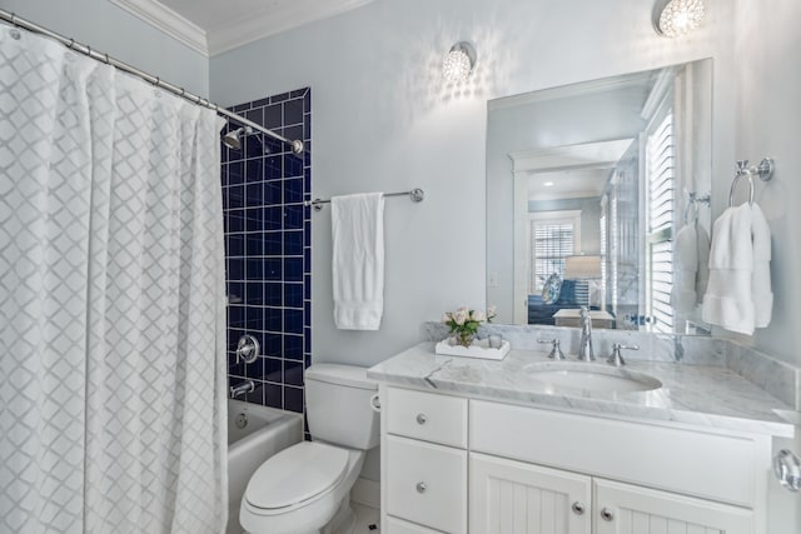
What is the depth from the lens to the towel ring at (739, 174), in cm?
113.3
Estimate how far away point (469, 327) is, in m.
1.551
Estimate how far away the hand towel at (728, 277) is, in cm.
108.6
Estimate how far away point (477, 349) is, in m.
1.518
